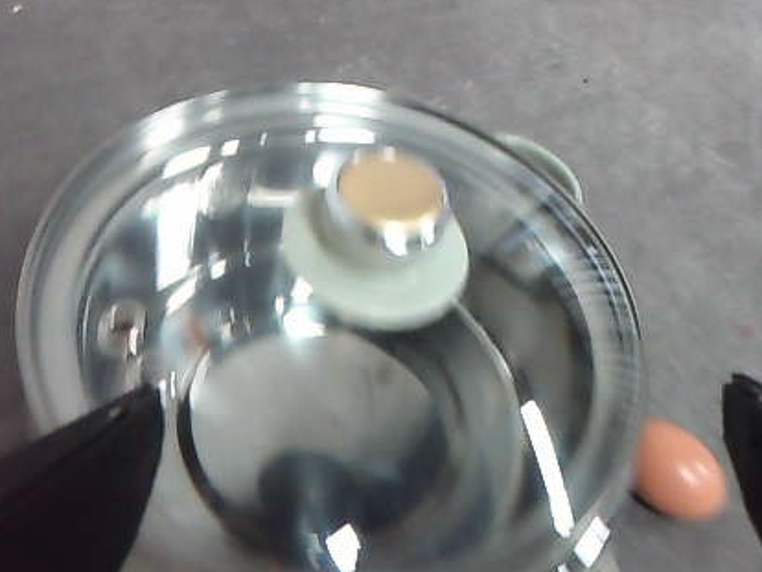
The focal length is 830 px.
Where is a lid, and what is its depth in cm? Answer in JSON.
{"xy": [433, 425], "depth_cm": 43.1}
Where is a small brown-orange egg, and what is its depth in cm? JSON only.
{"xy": [678, 471], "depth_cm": 43.6}
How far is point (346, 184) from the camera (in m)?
0.29
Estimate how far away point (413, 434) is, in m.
0.43
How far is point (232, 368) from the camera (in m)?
0.43
